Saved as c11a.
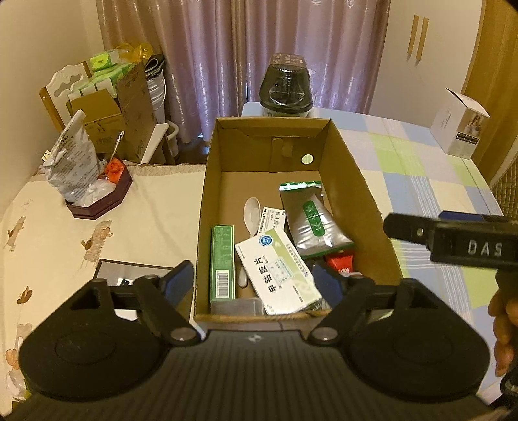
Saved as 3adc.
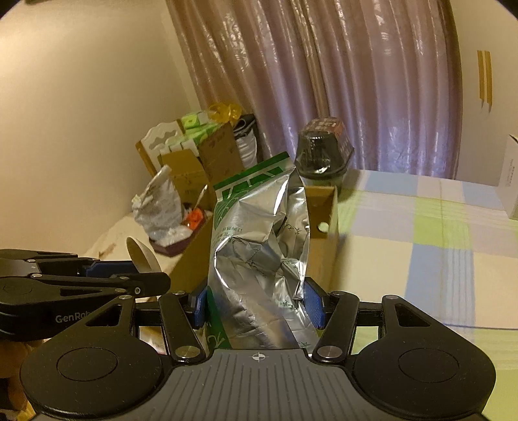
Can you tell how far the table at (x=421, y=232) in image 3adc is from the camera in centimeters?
It's 43.2 centimeters away.
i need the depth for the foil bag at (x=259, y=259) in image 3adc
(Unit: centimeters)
About 11.9 centimeters.
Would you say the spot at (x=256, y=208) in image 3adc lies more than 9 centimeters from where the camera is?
Yes
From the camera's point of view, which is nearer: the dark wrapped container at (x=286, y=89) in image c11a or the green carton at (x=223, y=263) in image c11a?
Going with the green carton.
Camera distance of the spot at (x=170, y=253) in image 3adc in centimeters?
Depth: 103.1 centimeters.
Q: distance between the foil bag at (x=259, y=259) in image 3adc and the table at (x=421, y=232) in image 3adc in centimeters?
About 47.1 centimeters.
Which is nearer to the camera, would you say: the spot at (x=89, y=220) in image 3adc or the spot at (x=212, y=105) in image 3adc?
It's the spot at (x=89, y=220) in image 3adc.
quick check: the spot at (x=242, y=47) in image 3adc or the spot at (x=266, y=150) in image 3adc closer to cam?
The closer one is the spot at (x=242, y=47) in image 3adc.
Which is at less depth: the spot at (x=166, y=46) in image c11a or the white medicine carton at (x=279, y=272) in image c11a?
It's the white medicine carton at (x=279, y=272) in image c11a.
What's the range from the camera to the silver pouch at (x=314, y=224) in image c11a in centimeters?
34.4 centimeters, roughly.
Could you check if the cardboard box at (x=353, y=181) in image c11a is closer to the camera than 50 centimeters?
Yes
